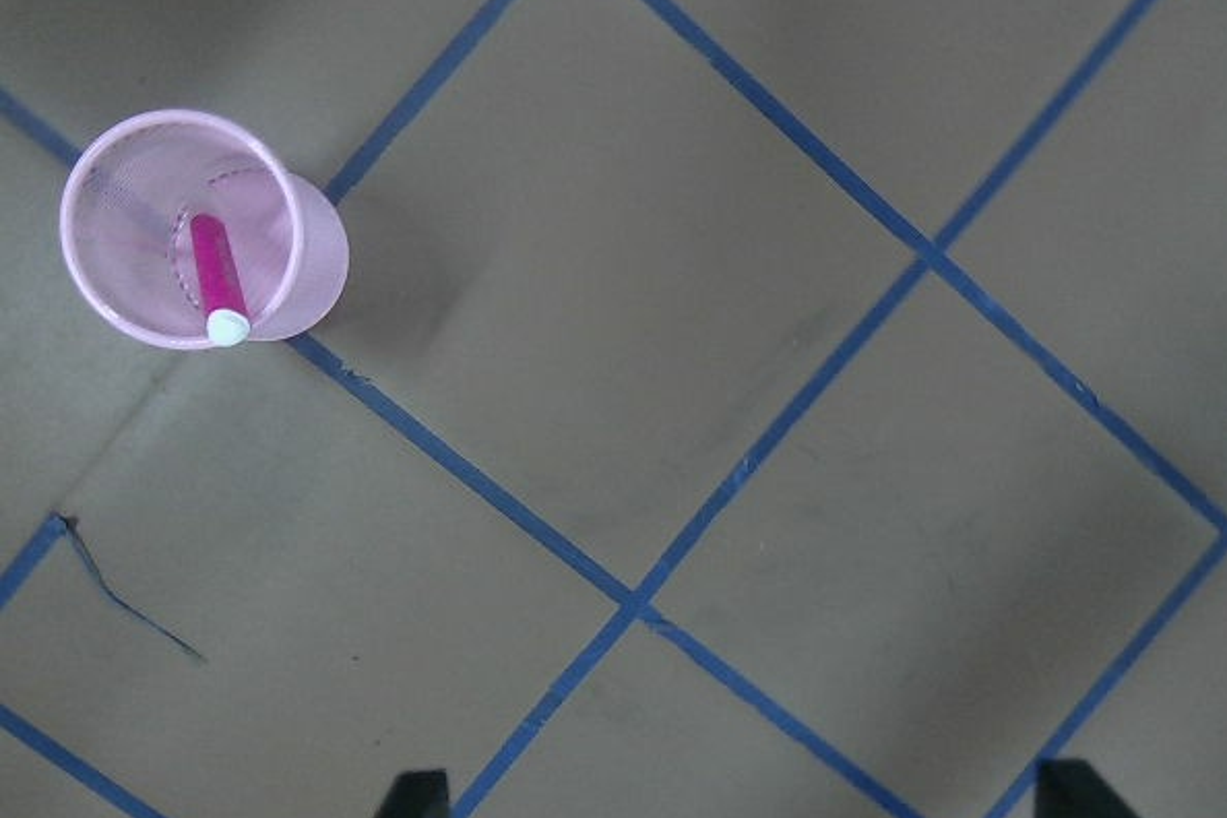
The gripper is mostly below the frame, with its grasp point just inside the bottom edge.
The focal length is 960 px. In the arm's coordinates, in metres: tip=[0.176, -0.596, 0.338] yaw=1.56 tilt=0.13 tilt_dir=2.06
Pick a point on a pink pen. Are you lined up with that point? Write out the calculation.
Pink pen: at (217, 279)
Spot straight below the gripper: (614, 521)
Gap right in the image ≈ -0.160 m
Gap up in the image ≈ 0.114 m
Image right, in the arm's axes = (cos(yaw), sin(yaw)) = (cos(1.56), sin(1.56)) = (0.011, 1.000)
Image up, in the arm's axes = (-sin(yaw), cos(yaw)) = (-1.000, 0.011)
Move = gap right × image right + gap up × image up = -0.160 × (0.011, 1.000) + 0.114 × (-1.000, 0.011) = (-0.116, -0.159) m
New position = tip + move = (0.176, -0.596) + (-0.116, -0.159) = (0.060, -0.755) m
Distance to move = √((-0.116)² + (-0.159)²) = 0.197 m
Lined up (within 0.02 m)? 0.197 ≥ 0.02, so no
